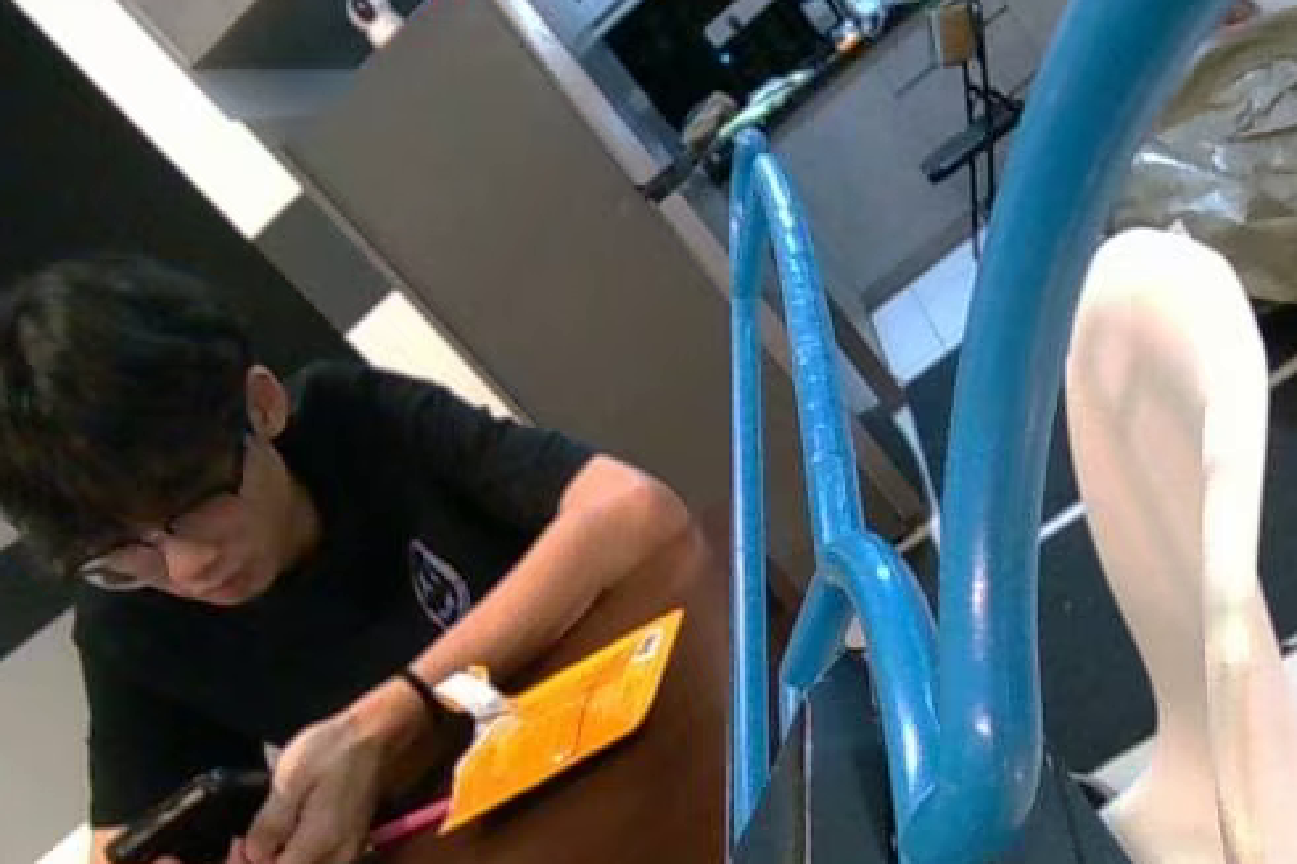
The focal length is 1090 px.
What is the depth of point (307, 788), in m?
0.640
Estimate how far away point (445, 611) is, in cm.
91.7
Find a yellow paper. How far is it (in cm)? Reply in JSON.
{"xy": [563, 720], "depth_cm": 58.9}
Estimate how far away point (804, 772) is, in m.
0.081
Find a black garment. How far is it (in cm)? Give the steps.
Pixel: (434, 490)
Edges: (91, 778), (471, 408)
Apparent size = √((471 - 91)² + (778 - 408)²) = 530 px
Real size ≈ 45.3 cm
Distance from the camera = focal length × real size / apparent size = 1090 × 45.3 / 530 = 93.2 cm
